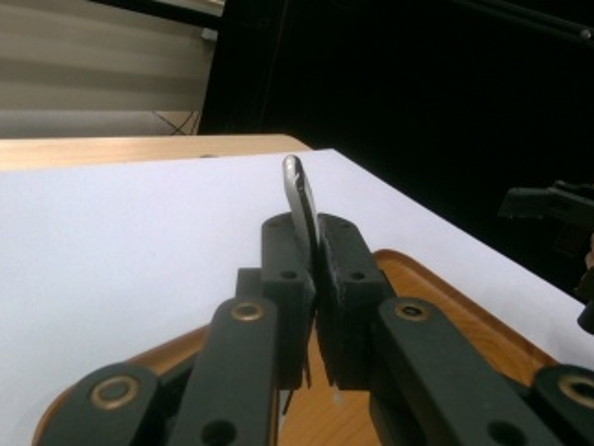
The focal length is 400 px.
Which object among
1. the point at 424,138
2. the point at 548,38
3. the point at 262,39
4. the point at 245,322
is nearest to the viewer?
the point at 245,322

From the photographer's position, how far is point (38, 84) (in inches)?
50.05

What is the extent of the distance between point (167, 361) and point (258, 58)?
134.8 cm

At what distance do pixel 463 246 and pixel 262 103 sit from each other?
1129 mm

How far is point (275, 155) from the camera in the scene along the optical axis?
1.979 ft

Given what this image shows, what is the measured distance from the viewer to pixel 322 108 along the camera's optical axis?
1452mm

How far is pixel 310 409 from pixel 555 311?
392 millimetres

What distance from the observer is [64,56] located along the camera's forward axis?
4.210 feet

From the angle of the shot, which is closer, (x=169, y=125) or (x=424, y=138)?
(x=424, y=138)

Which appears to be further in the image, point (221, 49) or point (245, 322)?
point (221, 49)

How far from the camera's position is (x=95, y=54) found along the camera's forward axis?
1.362m

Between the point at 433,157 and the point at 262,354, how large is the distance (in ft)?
4.149

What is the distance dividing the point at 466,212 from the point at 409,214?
2.259ft

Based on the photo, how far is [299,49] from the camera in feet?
4.808

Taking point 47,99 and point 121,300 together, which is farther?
point 47,99

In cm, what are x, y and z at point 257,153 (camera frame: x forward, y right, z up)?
(63.3, -6.4, 11.0)

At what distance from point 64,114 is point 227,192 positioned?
126.8 centimetres

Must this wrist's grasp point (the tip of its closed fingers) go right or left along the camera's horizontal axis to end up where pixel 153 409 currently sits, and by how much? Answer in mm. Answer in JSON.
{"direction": "left", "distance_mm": 21}

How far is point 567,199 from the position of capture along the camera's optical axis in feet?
1.114

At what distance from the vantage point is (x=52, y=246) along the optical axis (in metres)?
0.281

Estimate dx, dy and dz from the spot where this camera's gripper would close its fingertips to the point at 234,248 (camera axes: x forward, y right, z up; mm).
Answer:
(252, -59, -15)

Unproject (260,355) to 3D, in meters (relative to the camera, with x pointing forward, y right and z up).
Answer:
(0.061, -0.006, -0.020)

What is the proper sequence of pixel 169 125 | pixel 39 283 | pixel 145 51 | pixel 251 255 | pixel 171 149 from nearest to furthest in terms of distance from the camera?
pixel 39 283 → pixel 251 255 → pixel 171 149 → pixel 145 51 → pixel 169 125

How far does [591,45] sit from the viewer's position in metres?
0.984

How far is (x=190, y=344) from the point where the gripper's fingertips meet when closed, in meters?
0.166

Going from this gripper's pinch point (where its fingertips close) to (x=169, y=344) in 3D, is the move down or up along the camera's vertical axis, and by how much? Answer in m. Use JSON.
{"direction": "down", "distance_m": 0.065}

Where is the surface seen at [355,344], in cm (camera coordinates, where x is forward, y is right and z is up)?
(8.0, 1.1, -2.4)
